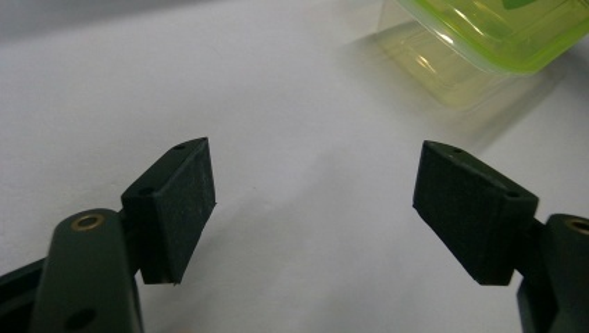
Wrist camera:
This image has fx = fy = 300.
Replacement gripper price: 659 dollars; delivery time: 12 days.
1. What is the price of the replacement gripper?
The replacement gripper costs 659 dollars.
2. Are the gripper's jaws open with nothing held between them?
Yes, they are.
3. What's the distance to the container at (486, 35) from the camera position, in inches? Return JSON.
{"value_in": 7}
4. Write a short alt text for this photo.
An open dark gripper over a pale surface, with a see-through, green-lidded container at the top right.
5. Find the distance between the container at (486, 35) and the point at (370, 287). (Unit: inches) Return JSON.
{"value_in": 6}
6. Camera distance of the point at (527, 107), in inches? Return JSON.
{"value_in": 9}
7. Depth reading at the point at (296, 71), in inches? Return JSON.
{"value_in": 7}
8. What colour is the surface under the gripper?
White or light grey.
